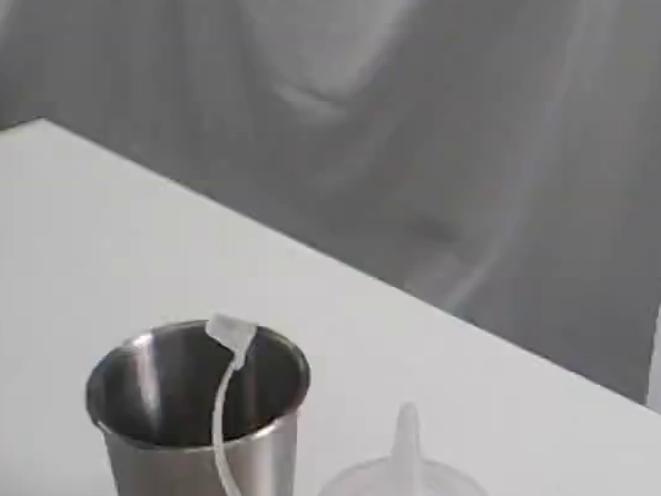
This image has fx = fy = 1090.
depth of pixel [412, 308]
(in mm) Roughly is fine. 744
Please identify which of pixel [357, 348] and pixel [645, 269] is nearest the camera. pixel [357, 348]
the depth at pixel [15, 238] in mm? Roughly is fine. 813
So which is further, pixel [477, 463] or pixel [92, 262]? pixel [92, 262]
Checking: how far is pixel [324, 420] from my camera right now in mm? Roughly is fine. 631
Any idea how far pixel [477, 463] is from pixel [15, 238] in mm? Roughly is fine. 397
